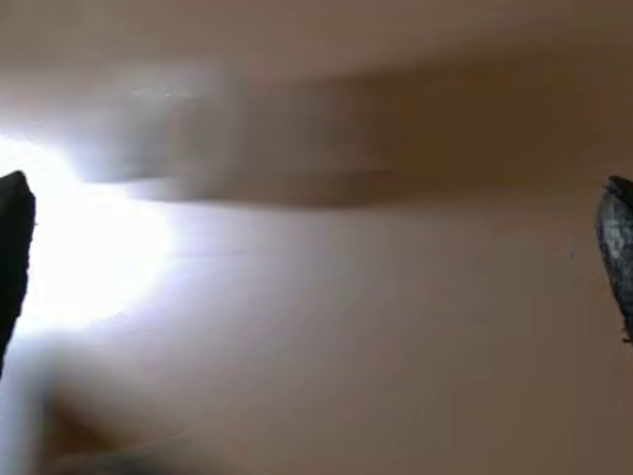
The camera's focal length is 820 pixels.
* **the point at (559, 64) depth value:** 399 millimeters
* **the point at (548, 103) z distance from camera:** 404 millimeters
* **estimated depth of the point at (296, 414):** 533 millimeters
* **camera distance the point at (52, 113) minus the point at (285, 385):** 246 millimeters
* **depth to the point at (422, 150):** 460 millimeters
